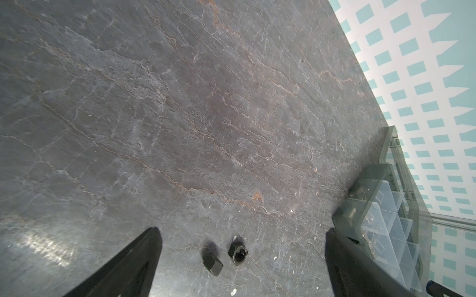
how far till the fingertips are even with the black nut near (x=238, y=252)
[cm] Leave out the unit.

6.8

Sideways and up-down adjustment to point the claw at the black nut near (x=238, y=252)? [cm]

0.1 left, then 12.0 down

